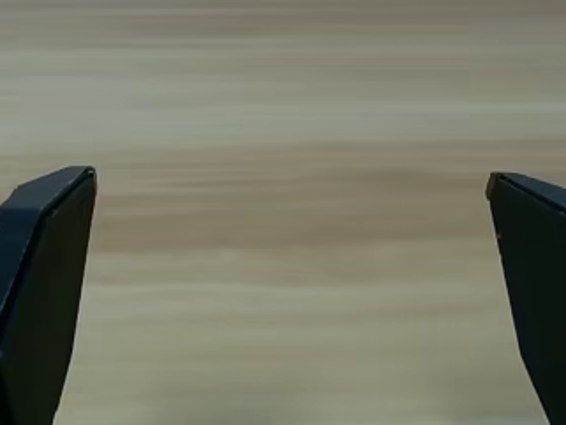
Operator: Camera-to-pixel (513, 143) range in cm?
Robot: 30.9 centimetres
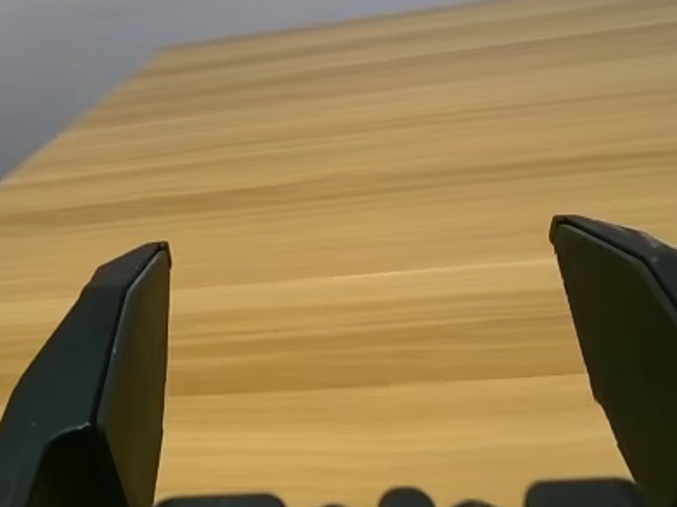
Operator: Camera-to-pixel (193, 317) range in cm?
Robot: 30.4 centimetres
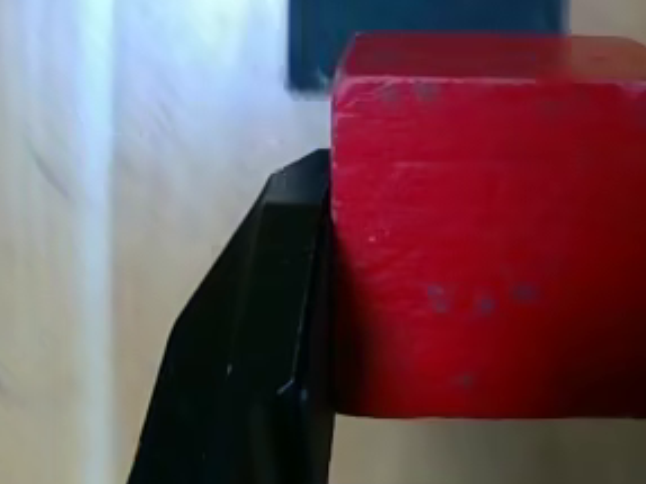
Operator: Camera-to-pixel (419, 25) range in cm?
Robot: 15.3 centimetres
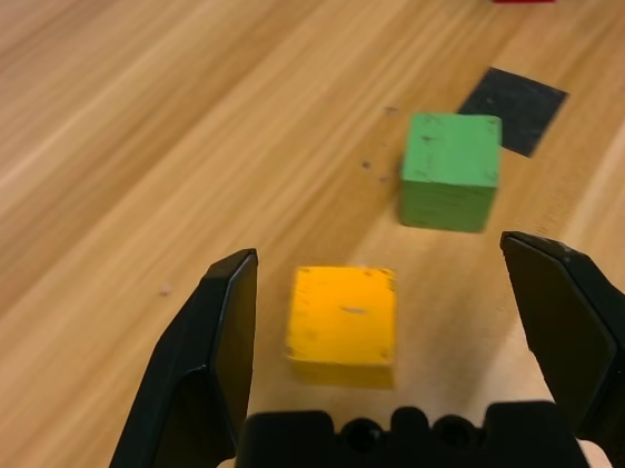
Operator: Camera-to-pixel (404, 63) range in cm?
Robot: 27.1 centimetres
